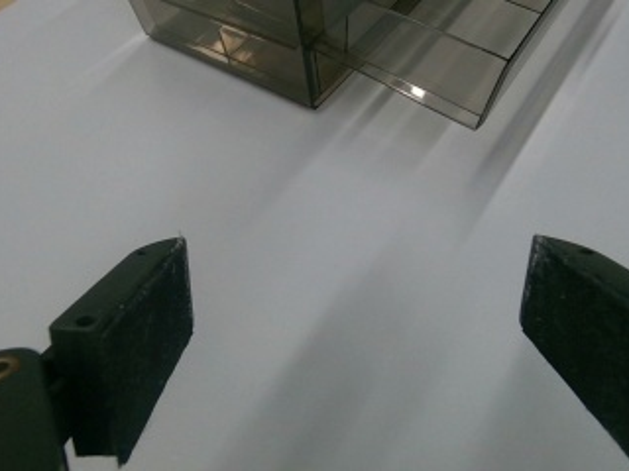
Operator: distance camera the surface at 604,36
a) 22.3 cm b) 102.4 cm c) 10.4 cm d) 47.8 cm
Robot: a)
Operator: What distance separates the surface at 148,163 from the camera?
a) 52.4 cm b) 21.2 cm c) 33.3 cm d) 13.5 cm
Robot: b)
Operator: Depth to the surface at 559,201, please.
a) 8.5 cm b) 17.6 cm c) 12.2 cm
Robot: b)
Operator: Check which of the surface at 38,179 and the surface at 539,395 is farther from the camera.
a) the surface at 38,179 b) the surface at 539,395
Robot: a)
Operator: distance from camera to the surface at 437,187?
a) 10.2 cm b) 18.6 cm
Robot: b)
